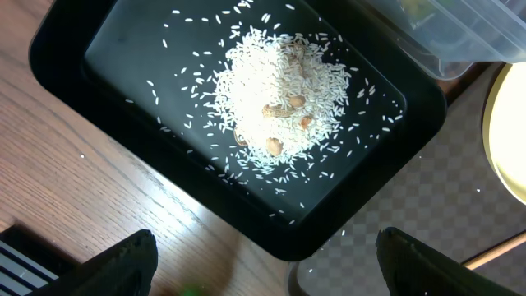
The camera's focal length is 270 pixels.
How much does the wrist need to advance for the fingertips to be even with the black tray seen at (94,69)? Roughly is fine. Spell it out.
Seventeen centimetres.

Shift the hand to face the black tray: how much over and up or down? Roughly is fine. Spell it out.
Left: fifteen centimetres / up: three centimetres.

